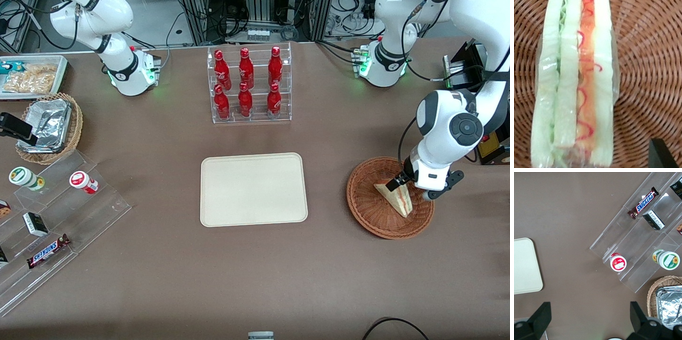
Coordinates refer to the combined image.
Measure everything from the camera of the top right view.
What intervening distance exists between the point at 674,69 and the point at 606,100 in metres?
0.12

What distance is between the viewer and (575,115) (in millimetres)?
161

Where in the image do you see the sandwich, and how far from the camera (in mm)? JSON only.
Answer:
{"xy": [574, 93], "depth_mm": 166}

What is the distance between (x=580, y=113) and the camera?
16.2 cm

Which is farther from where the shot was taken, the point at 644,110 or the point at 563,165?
the point at 644,110

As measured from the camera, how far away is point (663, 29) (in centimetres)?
25.0

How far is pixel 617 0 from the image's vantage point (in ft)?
0.80

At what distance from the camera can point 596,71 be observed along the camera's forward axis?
0.571 ft

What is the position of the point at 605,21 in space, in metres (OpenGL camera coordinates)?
(0.005, 0.044, -0.189)

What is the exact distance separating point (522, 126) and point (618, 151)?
9.9 cm

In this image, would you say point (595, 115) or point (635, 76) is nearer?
point (595, 115)

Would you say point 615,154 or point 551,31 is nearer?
point 551,31

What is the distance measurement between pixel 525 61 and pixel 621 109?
4.06 inches

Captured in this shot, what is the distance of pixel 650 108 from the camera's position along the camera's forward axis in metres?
0.27

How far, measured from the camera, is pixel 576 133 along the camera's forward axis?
0.519 ft

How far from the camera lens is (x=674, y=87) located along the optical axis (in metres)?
0.27

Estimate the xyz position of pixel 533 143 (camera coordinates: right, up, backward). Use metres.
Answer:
(-0.036, -0.033, -0.157)

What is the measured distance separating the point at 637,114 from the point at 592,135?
0.396ft
